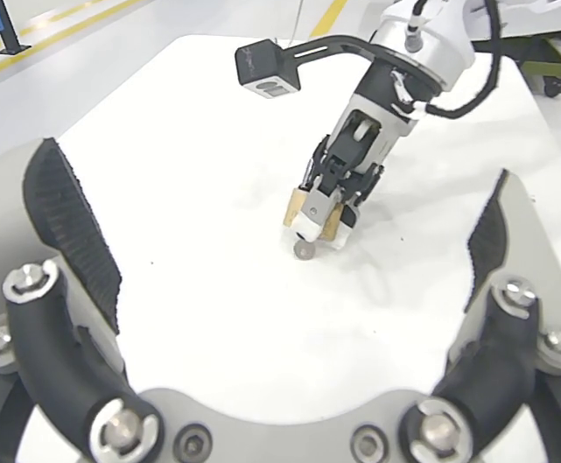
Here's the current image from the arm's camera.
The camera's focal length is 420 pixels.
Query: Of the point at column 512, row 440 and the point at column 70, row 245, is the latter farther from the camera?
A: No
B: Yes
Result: A
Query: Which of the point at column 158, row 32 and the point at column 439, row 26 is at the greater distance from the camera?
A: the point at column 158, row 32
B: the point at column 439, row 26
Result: A
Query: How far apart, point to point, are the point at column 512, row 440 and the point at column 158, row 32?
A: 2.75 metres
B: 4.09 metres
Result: A
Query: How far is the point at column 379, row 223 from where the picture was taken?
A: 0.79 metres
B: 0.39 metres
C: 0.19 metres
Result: B
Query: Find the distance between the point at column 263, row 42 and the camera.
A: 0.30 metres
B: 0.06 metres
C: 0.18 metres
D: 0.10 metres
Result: A
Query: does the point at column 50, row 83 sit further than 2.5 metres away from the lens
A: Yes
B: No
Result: B
